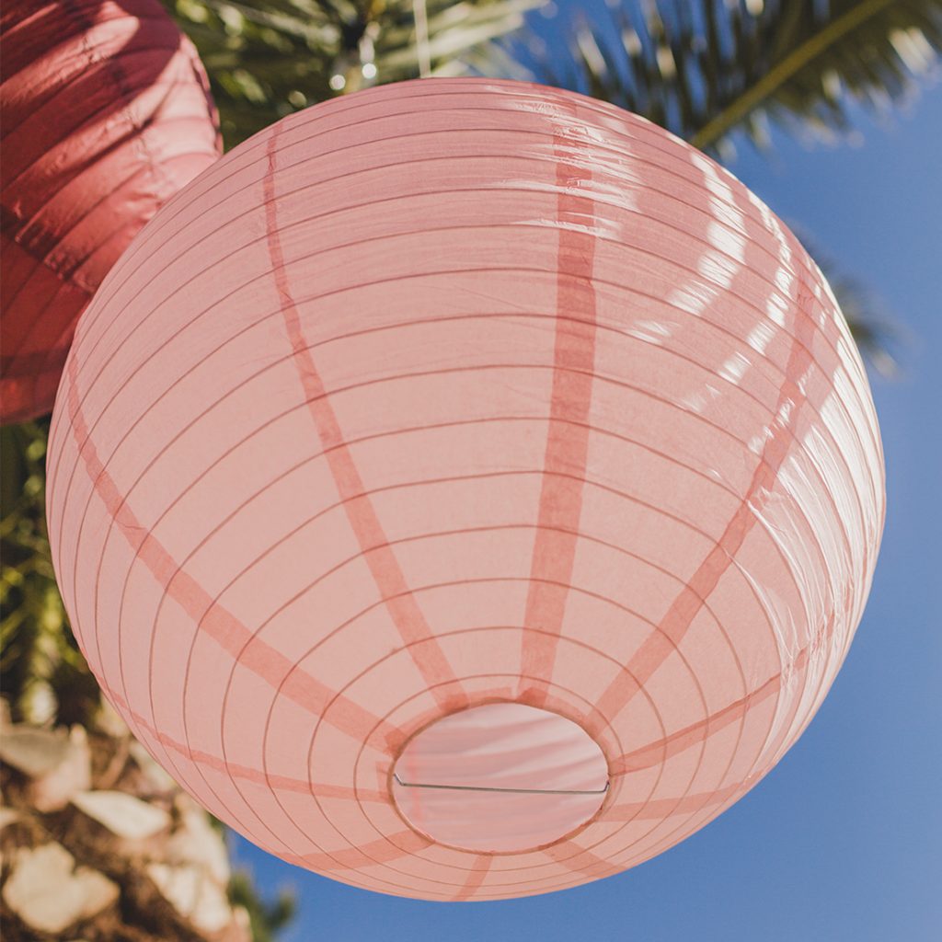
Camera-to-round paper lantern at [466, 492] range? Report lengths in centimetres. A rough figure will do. about 57 cm
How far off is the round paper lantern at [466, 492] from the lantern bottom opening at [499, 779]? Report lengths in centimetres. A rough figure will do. about 20 cm
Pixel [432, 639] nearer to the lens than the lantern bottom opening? yes
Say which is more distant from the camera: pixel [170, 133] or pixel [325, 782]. pixel [170, 133]
